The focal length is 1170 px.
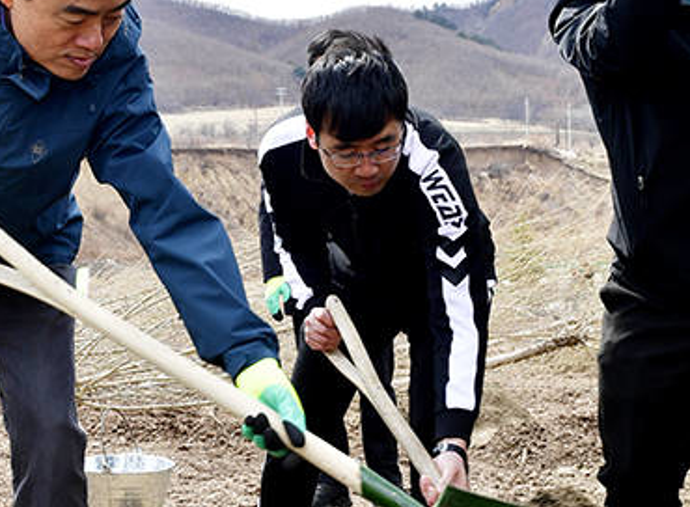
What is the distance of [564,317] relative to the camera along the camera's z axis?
9.76 m

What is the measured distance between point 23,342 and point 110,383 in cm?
443

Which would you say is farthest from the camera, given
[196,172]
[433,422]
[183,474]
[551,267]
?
[196,172]

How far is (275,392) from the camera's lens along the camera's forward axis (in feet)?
7.91

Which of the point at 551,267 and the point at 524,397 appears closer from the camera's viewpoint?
the point at 524,397

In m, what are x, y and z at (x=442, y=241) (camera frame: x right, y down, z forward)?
(0.25, -0.03, 3.08)

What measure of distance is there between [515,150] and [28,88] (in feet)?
142

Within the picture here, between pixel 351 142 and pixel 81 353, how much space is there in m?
4.41

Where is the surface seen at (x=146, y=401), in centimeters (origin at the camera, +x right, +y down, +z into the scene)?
(-122, 91, 712)

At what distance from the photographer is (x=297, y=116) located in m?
3.39

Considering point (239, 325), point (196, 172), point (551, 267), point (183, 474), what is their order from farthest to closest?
point (196, 172)
point (551, 267)
point (183, 474)
point (239, 325)

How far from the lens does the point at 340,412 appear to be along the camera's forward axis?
135 inches

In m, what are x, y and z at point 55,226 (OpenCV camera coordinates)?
(-0.69, -0.07, 2.76)

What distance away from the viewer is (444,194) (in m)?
3.07

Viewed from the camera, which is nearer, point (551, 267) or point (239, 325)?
point (239, 325)

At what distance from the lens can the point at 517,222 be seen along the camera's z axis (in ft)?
34.8

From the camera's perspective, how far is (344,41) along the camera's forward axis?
11.0 ft

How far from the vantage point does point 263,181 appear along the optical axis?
11.3ft

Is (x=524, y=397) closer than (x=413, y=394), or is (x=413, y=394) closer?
(x=413, y=394)

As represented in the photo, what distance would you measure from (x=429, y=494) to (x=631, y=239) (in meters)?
0.75

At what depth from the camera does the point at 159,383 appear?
7039mm

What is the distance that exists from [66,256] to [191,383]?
68cm

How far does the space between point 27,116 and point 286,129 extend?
99 centimetres
